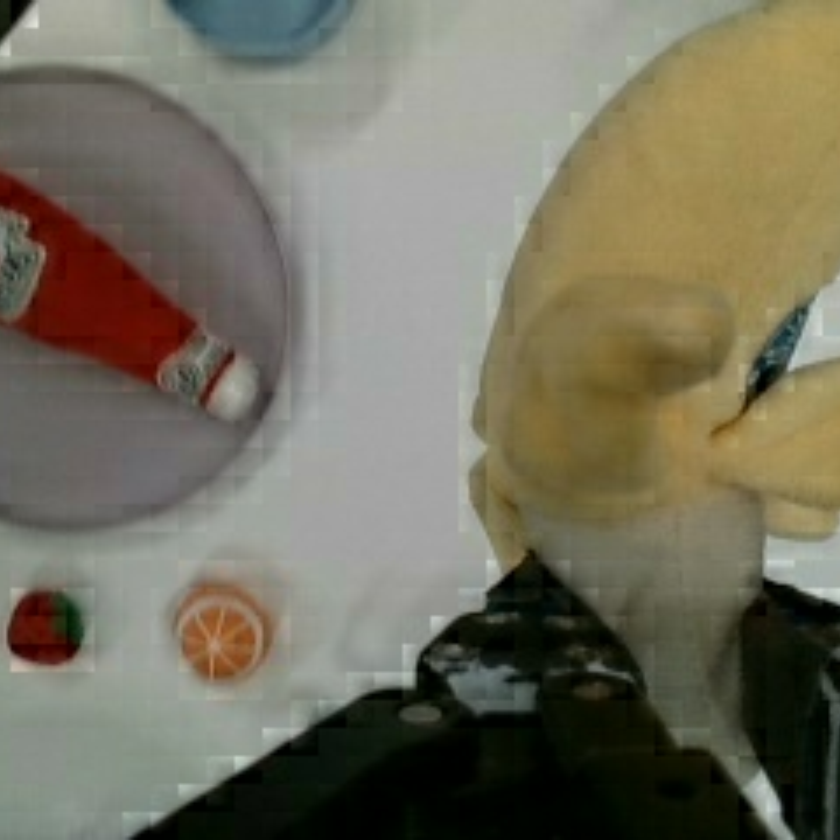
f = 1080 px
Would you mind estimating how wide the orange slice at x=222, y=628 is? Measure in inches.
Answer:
The orange slice at x=222, y=628: about 1.9 in.
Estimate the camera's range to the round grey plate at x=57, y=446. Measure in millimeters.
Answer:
Close to 593 mm.
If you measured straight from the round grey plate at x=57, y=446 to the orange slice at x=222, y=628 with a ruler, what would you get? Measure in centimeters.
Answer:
Just about 13.5 cm.
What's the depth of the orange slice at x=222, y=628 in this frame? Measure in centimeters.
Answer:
The depth is 58.5 cm.
